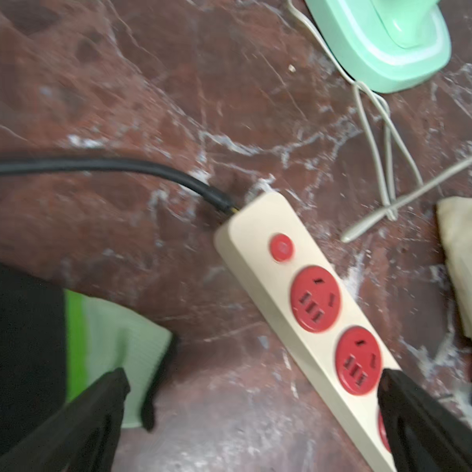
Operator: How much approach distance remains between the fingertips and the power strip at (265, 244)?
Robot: 7.2 cm
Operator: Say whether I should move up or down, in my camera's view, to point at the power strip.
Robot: up
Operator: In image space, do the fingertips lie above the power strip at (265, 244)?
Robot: no
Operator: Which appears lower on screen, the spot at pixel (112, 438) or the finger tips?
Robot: the spot at pixel (112, 438)
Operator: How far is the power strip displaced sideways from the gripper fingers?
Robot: 0.8 cm to the right
